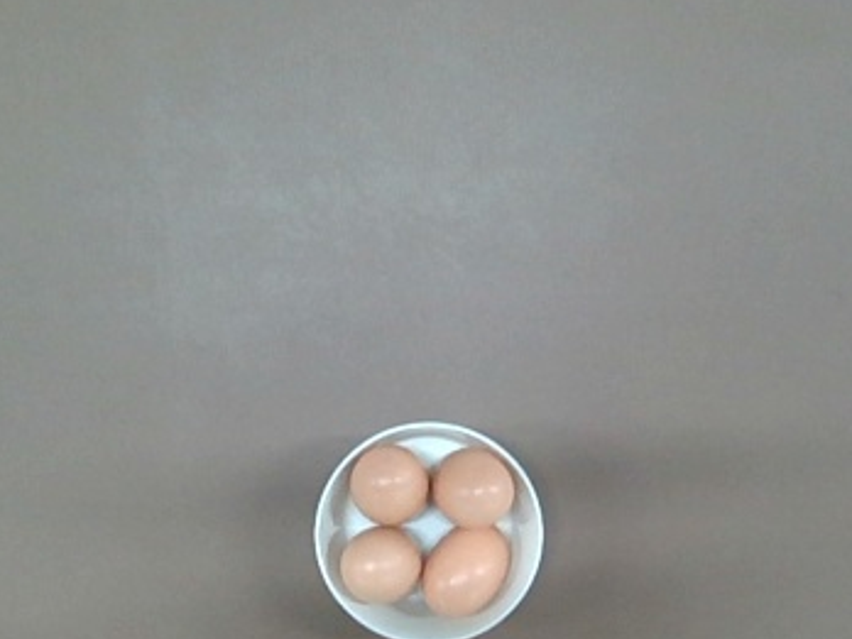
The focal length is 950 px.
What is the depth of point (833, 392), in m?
0.534
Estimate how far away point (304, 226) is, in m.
0.519
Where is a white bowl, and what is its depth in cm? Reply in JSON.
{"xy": [407, 623], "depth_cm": 51.0}
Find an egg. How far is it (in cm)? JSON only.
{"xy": [463, 574], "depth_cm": 49.4}
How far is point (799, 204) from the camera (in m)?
0.519
